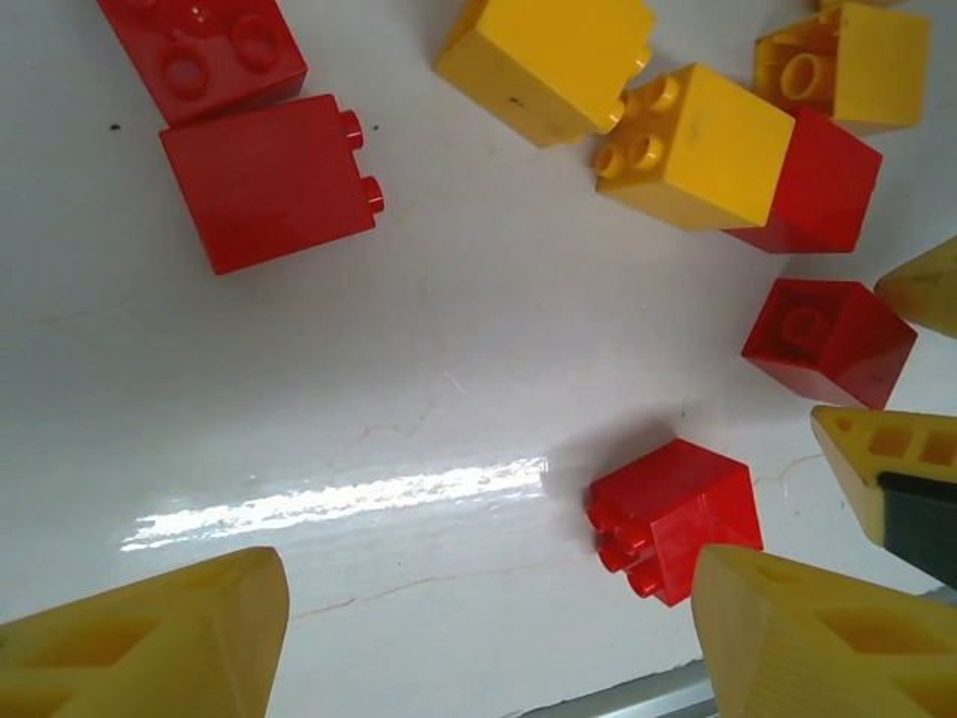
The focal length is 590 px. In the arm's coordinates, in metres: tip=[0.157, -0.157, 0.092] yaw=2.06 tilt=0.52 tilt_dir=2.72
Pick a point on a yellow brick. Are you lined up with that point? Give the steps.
Yellow brick: pixel (693, 157)
Spot straight below the gripper: (373, 449)
Error right in the picture ≈ 0.079 m
Error up in the picture ≈ 0.077 m
Picture right, in the arm's axes = (cos(yaw), sin(yaw)) = (cos(2.06), sin(2.06)) = (-0.470, 0.883)
Picture up, in the arm's axes = (-sin(yaw), cos(yaw)) = (-0.883, -0.470)
Move = error right × picture right + error up × picture up = 0.079 × (-0.470, 0.883) + 0.077 × (-0.883, -0.470) = (-0.105, 0.034) m
Target = tip + move = (0.157, -0.157) + (-0.105, 0.034) = (0.052, -0.123) m
Length of the move = √((-0.105)² + 0.034²) = 0.110 m
Lined up (within 0.02 m)? 0.110 ≥ 0.02, so no
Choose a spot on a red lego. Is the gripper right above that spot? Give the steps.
Red lego: pixel (682, 500)
Spot straight below the gripper: (373, 449)
Error right in the picture ≈ 0.084 m
Error up in the picture ≈ -0.019 m
Picture right, in the arm's axes = (cos(yaw), sin(yaw)) = (cos(2.06), sin(2.06)) = (-0.470, 0.883)
Picture up, in the arm's axes = (-sin(yaw), cos(yaw)) = (-0.883, -0.470)
Move = error right × picture right + error up × picture up = 0.084 × (-0.470, 0.883) + (-0.019) × (-0.883, -0.470) = (-0.023, 0.083) m
Target = tip + move = (0.157, -0.157) + (-0.023, 0.083) = (0.134, -0.074) m
Length of the move = √((-0.023)² + 0.083²) = 0.086 m
Lined up (within 0.02 m)? 0.086 ≥ 0.02, so no
